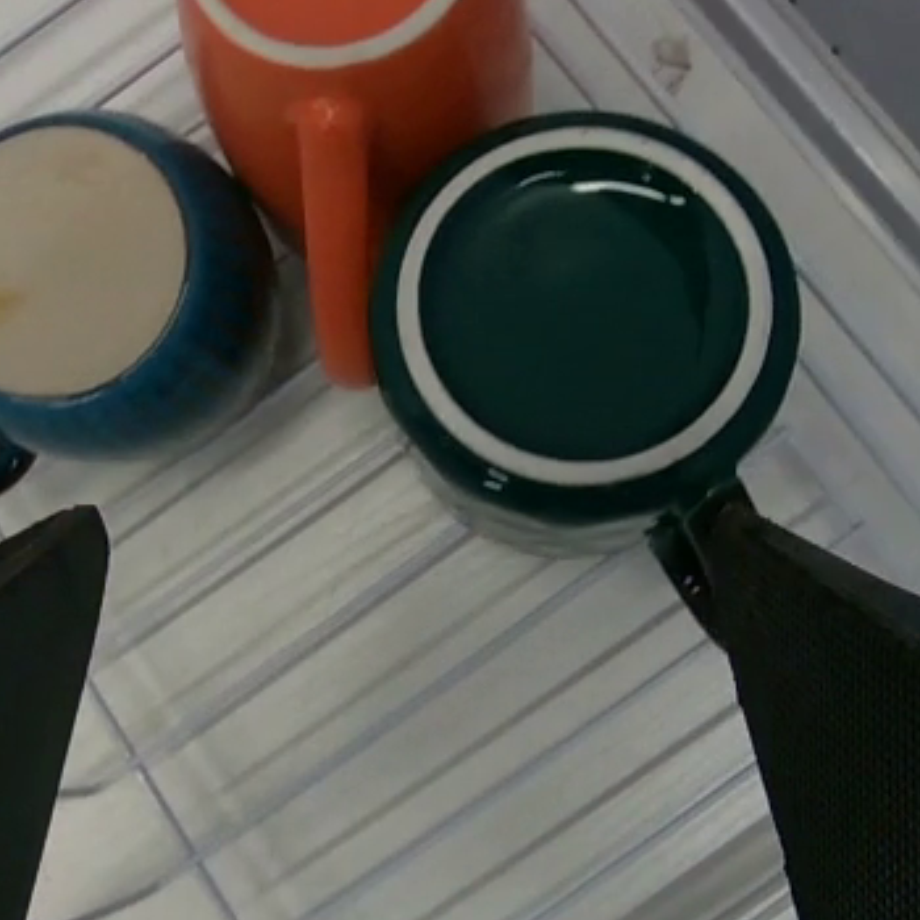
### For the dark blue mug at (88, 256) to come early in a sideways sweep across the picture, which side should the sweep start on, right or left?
left

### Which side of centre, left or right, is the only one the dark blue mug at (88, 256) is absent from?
right

